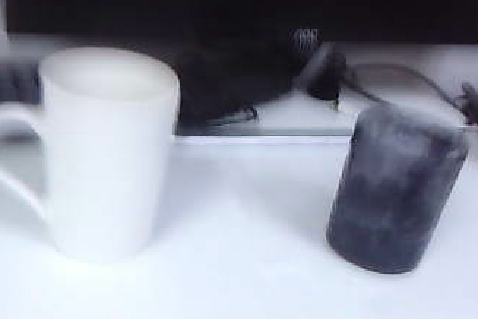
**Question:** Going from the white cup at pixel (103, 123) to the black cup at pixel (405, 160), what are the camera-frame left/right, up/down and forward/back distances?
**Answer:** right: 0.189 m / down: 0.019 m / forward: 0.049 m

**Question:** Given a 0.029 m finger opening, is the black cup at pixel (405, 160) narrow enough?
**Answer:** no

